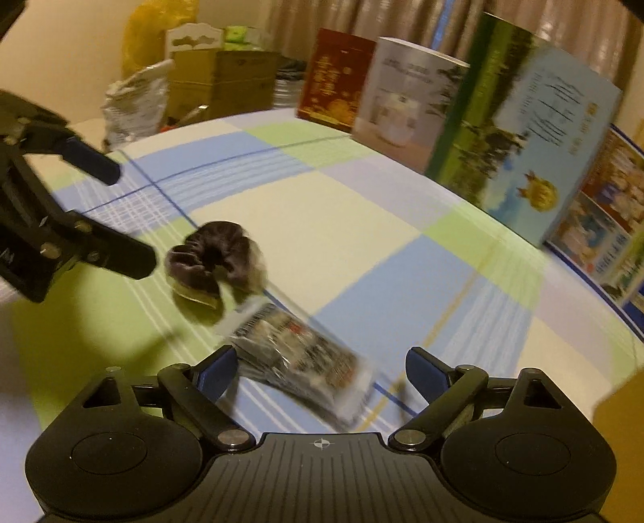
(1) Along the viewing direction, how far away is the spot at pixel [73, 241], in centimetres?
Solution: 8.3cm
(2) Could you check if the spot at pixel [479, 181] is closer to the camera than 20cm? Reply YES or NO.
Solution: NO
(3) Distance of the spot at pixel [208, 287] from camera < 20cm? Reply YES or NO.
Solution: YES
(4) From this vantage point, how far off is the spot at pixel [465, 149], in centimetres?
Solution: 34.9cm
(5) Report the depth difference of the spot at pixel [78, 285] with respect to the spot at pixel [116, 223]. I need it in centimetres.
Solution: -4.6cm
